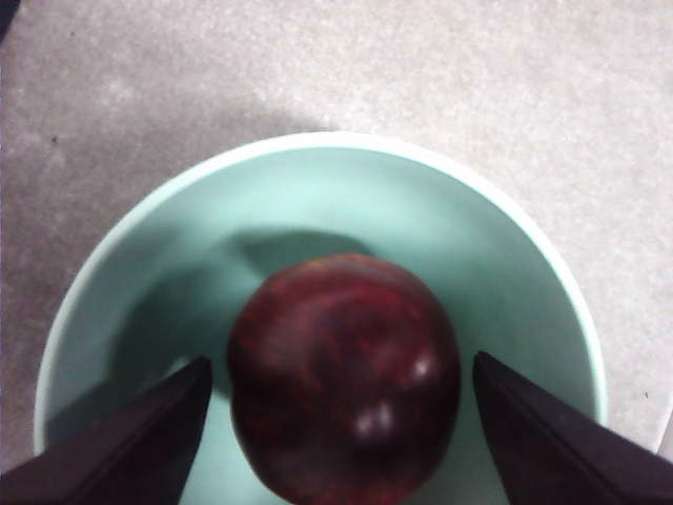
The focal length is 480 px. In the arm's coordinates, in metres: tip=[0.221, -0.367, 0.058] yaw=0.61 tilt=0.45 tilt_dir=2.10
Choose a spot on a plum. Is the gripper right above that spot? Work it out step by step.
Plum: at (346, 377)
Going straight down, the gripper lands at: (348, 367)
Offset right in the image ≈ -0.001 m
Offset up in the image ≈ 0.002 m
Image right, in the arm's axes = (cos(yaw), sin(yaw)) = (cos(0.61), sin(0.61)) = (0.820, 0.573)
Image up, in the arm's axes = (-sin(yaw), cos(yaw)) = (-0.573, 0.820)
Move = offset right × image right + offset up × image up = -0.001 × (0.820, 0.573) + 0.002 × (-0.573, 0.820) = (-0.002, 0.001) m
New position = tip + move = (0.221, -0.367) + (-0.002, 0.001) = (0.219, -0.366) m
Length of the move = √((-0.002)² + 0.001²) = 0.002 m
Lined up (within 0.02 m)? 0.002 < 0.02, so yes
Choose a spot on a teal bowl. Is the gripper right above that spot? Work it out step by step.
Teal bowl: at (138, 242)
Going straight down, the gripper lands at: (348, 367)
Offset right in the image ≈ -0.047 m
Offset up in the image ≈ 0.030 m
Image right, in the arm's axes = (cos(yaw), sin(yaw)) = (cos(0.61), sin(0.61)) = (0.820, 0.573)
Image up, in the arm's axes = (-sin(yaw), cos(yaw)) = (-0.573, 0.820)
Move = offset right × image right + offset up × image up = -0.047 × (0.820, 0.573) + 0.030 × (-0.573, 0.820) = (-0.056, -0.002) m
New position = tip + move = (0.221, -0.367) + (-0.056, -0.002) = (0.165, -0.369) m
Length of the move = √((-0.056)² + (-0.002)²) = 0.056 m
Lined up (within 0.02 m)? 0.056 ≥ 0.02, so no
